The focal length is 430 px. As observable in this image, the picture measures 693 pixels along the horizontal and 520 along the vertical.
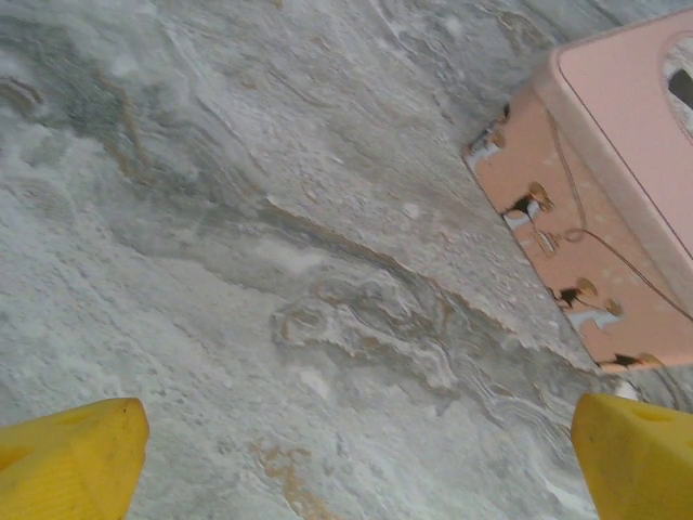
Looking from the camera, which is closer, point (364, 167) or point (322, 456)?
point (322, 456)

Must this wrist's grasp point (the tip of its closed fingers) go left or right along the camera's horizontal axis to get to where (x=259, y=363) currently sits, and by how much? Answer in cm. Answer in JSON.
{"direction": "left", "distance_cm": 4.2}

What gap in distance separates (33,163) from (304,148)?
0.431 ft

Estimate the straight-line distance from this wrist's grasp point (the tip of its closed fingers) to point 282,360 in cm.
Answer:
11.4

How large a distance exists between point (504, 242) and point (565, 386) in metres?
0.093

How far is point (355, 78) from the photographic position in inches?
10.72

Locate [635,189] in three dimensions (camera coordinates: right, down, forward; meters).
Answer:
(0.134, -0.033, 0.194)

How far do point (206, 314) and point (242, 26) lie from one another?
17.7cm

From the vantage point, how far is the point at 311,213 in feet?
0.757

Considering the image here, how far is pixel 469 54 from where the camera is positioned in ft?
1.036

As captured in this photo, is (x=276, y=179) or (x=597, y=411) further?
(x=276, y=179)

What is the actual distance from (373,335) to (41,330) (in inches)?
5.82

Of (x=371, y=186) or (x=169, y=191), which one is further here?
(x=371, y=186)

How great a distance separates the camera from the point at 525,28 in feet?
1.148

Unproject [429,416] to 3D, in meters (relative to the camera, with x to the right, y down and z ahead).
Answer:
(0.044, 0.080, 0.217)

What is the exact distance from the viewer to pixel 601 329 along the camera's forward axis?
0.819ft

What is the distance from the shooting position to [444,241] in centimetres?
25.4

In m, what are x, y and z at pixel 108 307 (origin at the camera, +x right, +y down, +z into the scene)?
(-0.103, 0.020, 0.184)

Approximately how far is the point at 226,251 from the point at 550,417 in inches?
7.93

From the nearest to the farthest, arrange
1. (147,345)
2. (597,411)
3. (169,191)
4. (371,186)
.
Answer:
(597,411) → (147,345) → (169,191) → (371,186)

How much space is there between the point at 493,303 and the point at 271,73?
0.624 feet

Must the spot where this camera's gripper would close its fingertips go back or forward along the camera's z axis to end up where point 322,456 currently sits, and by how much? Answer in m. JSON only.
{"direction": "forward", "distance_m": 0.100}

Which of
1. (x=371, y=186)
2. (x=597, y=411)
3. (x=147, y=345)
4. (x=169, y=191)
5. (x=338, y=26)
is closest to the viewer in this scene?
(x=597, y=411)

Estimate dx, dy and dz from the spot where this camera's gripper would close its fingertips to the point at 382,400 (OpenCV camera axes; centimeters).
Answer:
(1.7, 3.5, 11.8)

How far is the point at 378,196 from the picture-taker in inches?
9.80

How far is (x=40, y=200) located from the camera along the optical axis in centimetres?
18.8

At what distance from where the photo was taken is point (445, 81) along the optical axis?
0.298 meters
